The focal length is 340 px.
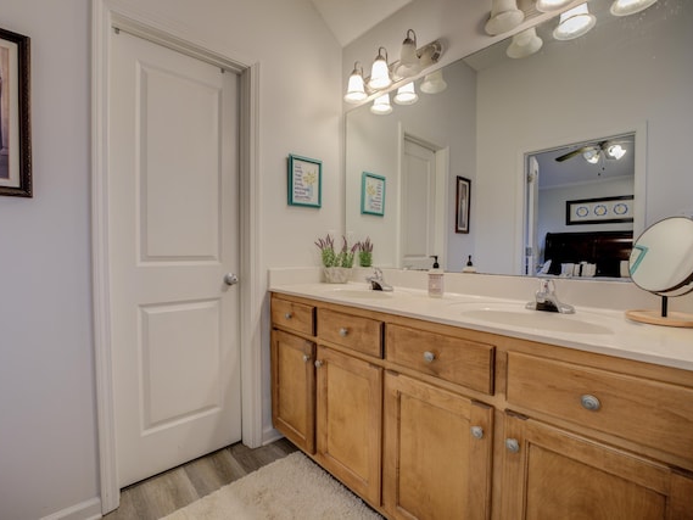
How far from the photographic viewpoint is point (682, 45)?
1133 millimetres

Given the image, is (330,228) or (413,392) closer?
(413,392)

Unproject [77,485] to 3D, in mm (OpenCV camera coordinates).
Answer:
(-1057, 884, 1280)

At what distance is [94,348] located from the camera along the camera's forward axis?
4.28ft

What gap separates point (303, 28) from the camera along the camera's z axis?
6.50ft

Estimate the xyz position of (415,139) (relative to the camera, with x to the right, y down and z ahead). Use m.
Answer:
(0.39, -0.69, 1.94)

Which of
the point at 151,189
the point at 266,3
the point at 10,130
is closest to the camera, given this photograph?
the point at 10,130

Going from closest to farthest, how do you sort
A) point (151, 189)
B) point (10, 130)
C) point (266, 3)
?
point (10, 130), point (151, 189), point (266, 3)

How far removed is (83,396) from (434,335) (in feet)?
4.49

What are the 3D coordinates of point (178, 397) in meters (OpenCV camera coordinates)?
(-0.83, 0.68, 1.64)

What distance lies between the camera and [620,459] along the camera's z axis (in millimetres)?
754

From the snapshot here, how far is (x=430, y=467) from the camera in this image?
110cm

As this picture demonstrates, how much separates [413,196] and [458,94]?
56 centimetres

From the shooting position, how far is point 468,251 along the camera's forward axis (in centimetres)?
168

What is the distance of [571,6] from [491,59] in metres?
0.32

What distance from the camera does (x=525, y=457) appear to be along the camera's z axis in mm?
893

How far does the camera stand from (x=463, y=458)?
1016 millimetres

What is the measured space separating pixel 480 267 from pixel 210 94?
5.25 feet

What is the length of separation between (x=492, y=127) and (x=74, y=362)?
2.04 meters

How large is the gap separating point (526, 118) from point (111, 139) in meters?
1.80

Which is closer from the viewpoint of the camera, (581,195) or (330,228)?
(581,195)

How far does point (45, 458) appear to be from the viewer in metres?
1.21

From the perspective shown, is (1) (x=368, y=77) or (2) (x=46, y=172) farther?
(1) (x=368, y=77)
